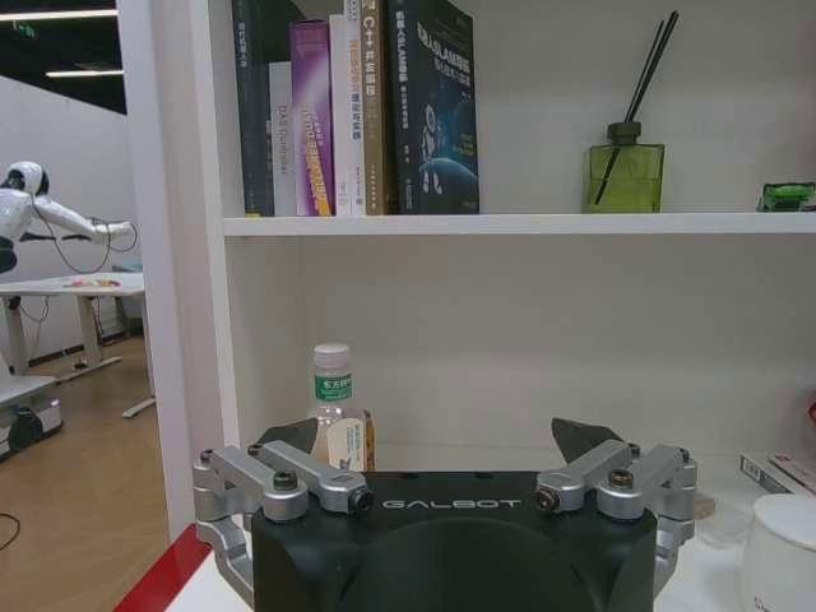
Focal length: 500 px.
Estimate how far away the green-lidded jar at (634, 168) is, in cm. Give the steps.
True size ≈ 9.3 cm
Edge pixels: (587, 165), (662, 170)
Size in the image = sqrt((662 - 587)^2 + (170 - 165)^2) = 75 px
Depth = focal length * true size / size in the image = 500 * 9.3 / 75 = 62.0 cm
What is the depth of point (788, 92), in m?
0.636
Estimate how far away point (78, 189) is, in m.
4.366
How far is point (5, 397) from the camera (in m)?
2.419
